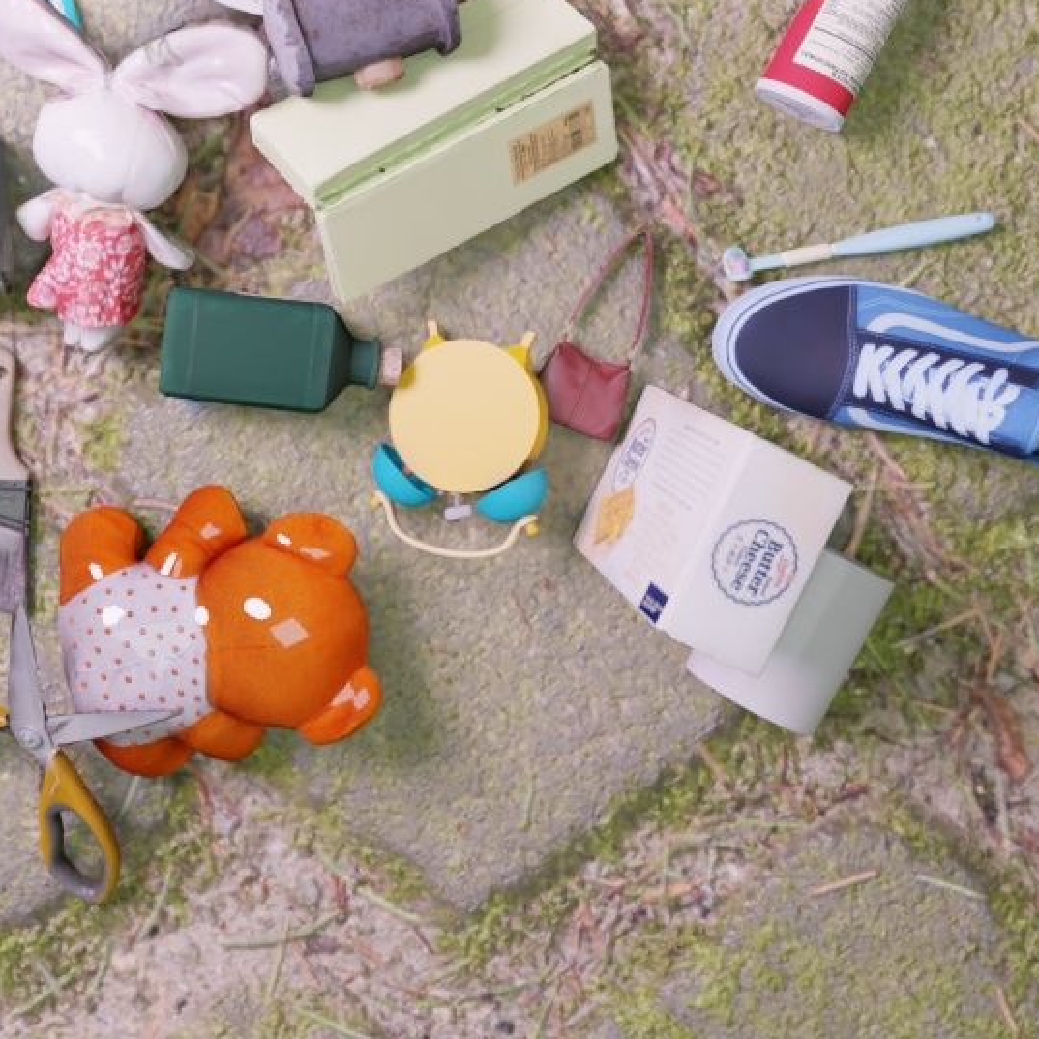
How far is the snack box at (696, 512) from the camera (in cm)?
92.1
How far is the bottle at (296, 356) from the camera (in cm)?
97.9
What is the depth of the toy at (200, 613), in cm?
98.6
